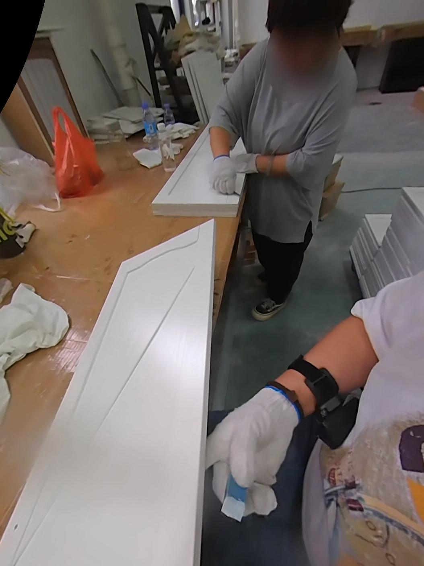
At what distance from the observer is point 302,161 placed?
92.0 centimetres

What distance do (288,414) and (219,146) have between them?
995mm

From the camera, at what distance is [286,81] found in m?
0.720

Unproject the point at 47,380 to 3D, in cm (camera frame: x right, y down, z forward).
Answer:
(-32.5, 19.2, 50.4)

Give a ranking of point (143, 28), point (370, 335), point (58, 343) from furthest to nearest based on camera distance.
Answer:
point (143, 28)
point (58, 343)
point (370, 335)

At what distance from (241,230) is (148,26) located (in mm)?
1597

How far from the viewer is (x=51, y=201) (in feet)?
3.647

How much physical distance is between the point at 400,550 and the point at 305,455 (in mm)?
222

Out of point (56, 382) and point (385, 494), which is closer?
point (385, 494)

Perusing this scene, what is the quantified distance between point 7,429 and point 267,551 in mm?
461

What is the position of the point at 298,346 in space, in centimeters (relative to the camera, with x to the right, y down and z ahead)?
(49.0, 36.0, 145.1)

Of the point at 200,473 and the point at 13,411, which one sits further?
the point at 13,411

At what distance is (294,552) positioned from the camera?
361mm

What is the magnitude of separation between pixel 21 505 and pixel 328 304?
1.570 metres

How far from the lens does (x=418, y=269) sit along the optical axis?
3.371ft

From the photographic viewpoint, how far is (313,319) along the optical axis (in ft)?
4.971

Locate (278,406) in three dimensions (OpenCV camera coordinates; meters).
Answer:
(0.082, 0.153, 0.317)

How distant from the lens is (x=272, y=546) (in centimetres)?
36.9

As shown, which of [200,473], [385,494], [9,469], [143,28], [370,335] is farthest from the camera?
[143,28]

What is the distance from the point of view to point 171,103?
2259 millimetres

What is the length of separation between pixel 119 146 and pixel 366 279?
1.535 m

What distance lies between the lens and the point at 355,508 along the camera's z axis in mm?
232

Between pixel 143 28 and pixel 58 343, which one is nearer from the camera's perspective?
pixel 58 343
